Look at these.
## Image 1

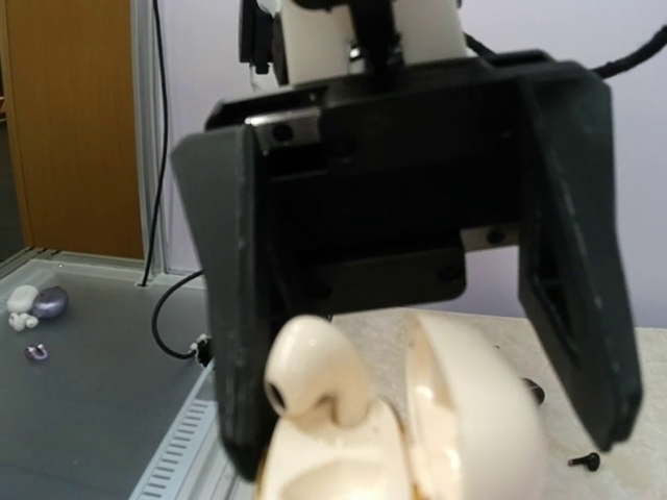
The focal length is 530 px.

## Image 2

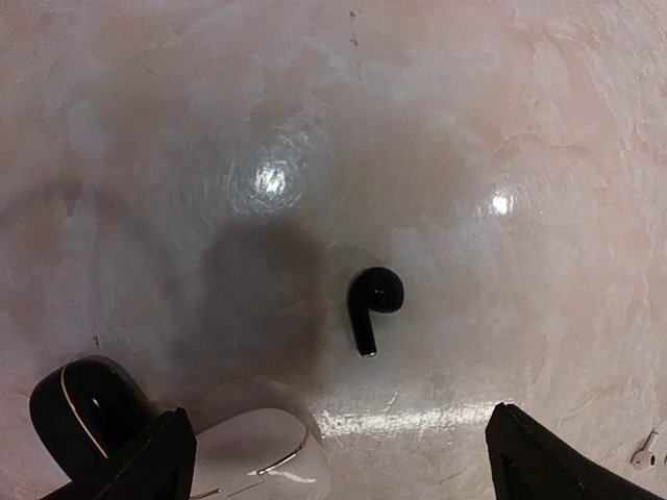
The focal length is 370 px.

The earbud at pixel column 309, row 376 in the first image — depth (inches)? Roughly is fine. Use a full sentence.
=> Along the camera's viewing axis, the earbud at pixel column 309, row 376 in the first image is 4 in out.
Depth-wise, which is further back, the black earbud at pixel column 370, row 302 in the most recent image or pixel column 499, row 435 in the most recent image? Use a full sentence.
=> Comparing how far the black earbud at pixel column 370, row 302 in the most recent image and pixel column 499, row 435 in the most recent image are from the camera, the farther is the black earbud at pixel column 370, row 302 in the most recent image.
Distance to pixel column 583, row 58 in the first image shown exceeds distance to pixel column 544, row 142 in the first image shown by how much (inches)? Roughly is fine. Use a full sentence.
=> Relative to pixel column 544, row 142 in the first image shown, pixel column 583, row 58 in the first image shown is further back by 22 in.
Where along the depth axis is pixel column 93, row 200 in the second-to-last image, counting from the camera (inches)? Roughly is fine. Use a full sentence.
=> The estimated depth of pixel column 93, row 200 in the second-to-last image from the camera is 43 in.
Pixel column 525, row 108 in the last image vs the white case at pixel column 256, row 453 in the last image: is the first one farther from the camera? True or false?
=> true
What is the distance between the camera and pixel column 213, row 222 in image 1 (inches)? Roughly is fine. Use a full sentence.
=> Pixel column 213, row 222 in image 1 has a depth from the camera of 4 in.
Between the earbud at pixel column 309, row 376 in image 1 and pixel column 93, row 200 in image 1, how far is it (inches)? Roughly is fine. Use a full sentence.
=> The real-world distance between pixel column 93, row 200 in image 1 and the earbud at pixel column 309, row 376 in image 1 is approximately 44 in.
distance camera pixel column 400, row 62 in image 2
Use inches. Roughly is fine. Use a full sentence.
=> Pixel column 400, row 62 in image 2 has a depth from the camera of 5 in.
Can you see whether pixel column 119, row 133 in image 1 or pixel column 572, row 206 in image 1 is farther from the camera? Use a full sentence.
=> Measured from the camera, the farther of pixel column 119, row 133 in image 1 and pixel column 572, row 206 in image 1 is pixel column 119, row 133 in image 1.
